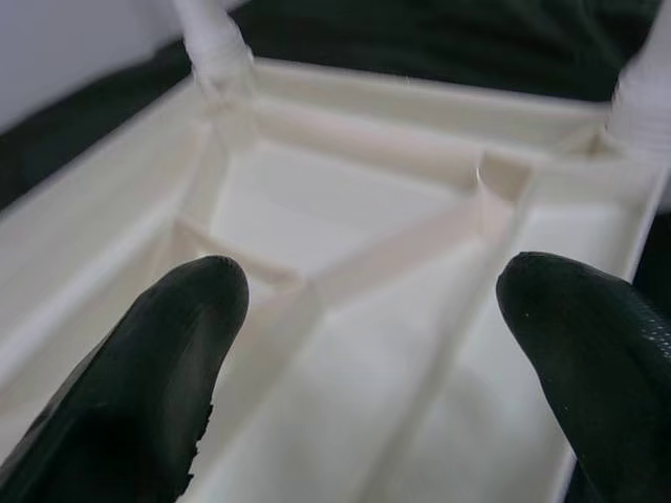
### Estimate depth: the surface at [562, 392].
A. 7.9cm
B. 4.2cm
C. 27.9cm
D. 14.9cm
A

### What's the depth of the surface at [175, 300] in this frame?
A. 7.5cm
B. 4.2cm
A

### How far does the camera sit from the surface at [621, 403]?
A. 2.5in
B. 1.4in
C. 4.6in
A

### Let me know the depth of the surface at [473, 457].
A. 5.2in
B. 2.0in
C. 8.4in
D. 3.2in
A

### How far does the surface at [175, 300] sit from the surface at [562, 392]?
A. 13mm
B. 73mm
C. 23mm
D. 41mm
B

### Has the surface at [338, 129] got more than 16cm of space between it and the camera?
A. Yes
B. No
A

